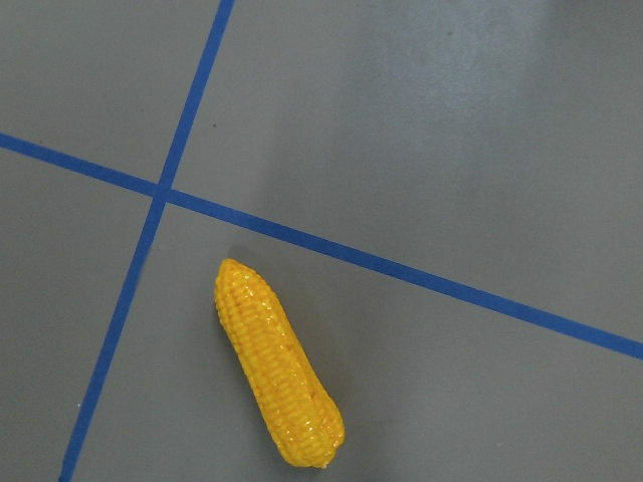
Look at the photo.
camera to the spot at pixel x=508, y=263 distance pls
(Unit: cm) 30.2 centimetres
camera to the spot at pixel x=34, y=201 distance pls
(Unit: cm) 33.3 centimetres
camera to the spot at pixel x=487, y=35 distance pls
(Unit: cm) 31.0 centimetres
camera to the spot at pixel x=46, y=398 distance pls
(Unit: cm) 32.6 centimetres
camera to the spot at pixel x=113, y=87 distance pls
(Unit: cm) 33.1 centimetres
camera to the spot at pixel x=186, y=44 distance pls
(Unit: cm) 32.8 centimetres
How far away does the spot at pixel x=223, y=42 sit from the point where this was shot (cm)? 32.6 centimetres
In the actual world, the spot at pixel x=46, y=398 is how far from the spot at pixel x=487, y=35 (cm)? 39.4 centimetres
